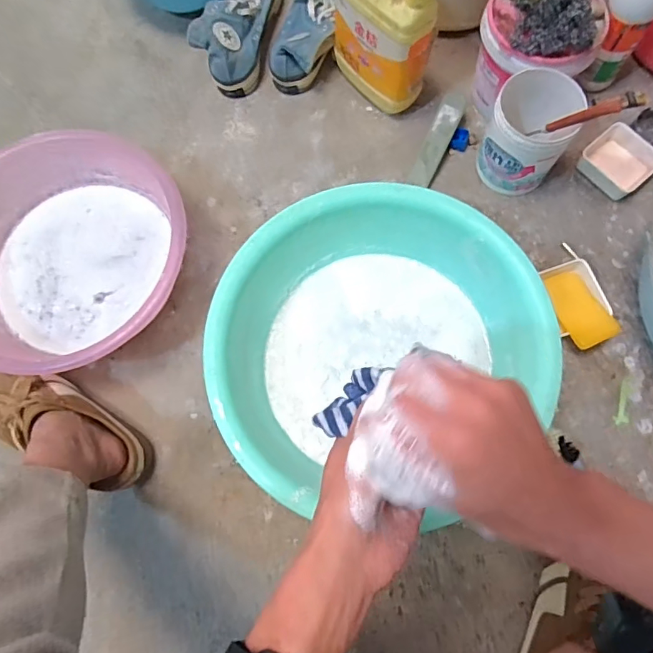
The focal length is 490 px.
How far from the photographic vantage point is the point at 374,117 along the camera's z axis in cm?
75.2

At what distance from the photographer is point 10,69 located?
0.83m

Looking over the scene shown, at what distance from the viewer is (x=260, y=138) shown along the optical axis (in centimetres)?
75.1

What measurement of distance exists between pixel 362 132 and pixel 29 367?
0.55 m

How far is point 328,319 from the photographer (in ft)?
2.06

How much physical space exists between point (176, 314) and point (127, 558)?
30.1 cm

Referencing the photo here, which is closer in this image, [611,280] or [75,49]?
[611,280]

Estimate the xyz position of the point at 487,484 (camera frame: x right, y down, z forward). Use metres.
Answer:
(0.080, 0.078, 0.241)

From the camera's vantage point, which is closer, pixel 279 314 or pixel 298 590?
pixel 298 590

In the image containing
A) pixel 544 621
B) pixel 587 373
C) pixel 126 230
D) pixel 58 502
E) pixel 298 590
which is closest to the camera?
pixel 298 590

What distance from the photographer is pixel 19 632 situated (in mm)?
302

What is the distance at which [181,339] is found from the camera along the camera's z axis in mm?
670

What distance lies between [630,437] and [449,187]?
1.345 feet

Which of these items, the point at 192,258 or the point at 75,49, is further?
the point at 75,49

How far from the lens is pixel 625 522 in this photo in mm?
239

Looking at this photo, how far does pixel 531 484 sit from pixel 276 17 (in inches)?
32.90

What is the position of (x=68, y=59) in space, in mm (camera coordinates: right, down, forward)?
(-428, -445, 829)

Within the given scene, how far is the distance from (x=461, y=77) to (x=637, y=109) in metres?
0.27

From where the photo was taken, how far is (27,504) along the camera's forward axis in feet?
1.40

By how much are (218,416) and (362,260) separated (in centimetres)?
27.8

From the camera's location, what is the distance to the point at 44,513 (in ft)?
1.42

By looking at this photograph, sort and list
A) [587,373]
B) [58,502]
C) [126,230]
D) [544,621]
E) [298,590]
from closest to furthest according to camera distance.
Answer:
[298,590]
[58,502]
[544,621]
[587,373]
[126,230]

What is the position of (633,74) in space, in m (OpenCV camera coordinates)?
(0.486, -0.399, 0.743)
